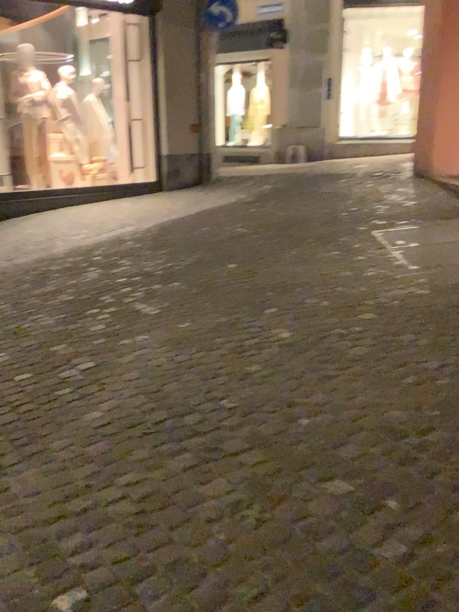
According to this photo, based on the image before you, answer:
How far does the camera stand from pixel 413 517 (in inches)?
80.5

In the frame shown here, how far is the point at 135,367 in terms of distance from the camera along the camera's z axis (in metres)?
3.48

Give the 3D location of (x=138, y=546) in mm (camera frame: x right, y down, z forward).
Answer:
(-283, 747, 2056)

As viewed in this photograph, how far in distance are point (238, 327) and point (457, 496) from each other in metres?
1.98

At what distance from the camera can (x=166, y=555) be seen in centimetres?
200

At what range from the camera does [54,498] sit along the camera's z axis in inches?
92.7

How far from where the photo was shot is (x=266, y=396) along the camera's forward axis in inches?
118

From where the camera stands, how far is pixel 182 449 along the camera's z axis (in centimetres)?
261

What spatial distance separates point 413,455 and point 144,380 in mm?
1439

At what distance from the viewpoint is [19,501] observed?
236 centimetres

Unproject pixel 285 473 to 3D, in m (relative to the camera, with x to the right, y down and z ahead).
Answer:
(0.20, 0.60, 2.36)

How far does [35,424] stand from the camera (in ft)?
9.71

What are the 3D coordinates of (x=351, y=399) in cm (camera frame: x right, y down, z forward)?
(53, 41, 287)

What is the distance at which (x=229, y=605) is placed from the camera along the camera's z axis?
5.82ft

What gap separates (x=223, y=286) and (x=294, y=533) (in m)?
2.89
